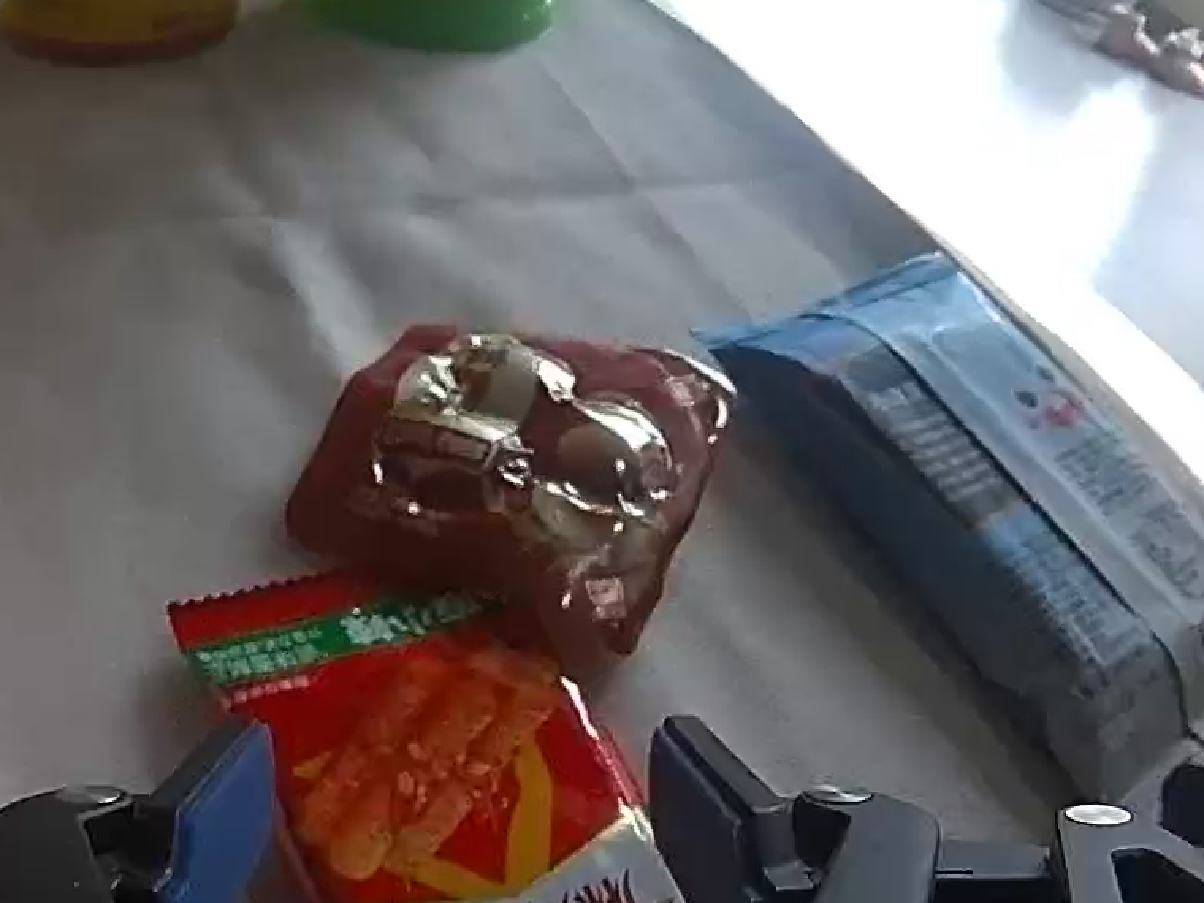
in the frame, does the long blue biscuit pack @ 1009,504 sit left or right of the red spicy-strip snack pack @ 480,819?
right

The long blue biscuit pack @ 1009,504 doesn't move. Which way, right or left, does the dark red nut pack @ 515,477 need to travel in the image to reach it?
right

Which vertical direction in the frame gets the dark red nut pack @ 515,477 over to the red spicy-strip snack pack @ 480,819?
down

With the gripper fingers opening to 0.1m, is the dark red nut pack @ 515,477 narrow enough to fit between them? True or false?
true

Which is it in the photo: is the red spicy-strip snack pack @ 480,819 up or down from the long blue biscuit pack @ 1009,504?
down

